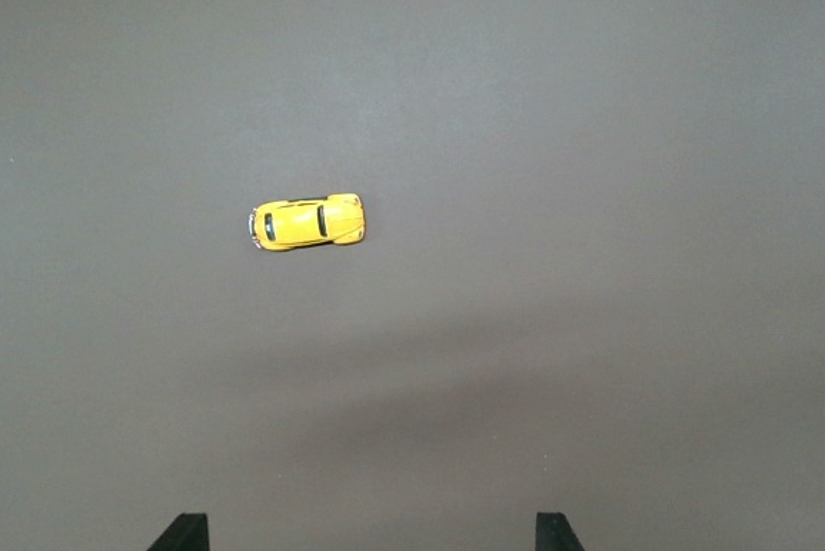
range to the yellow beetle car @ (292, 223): 52.2 cm.
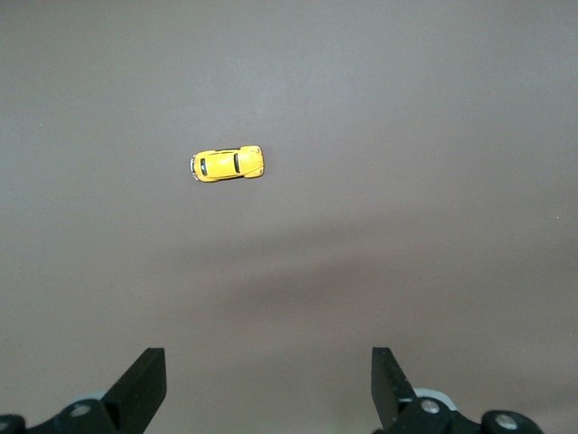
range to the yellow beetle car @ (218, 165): 52.2 cm.
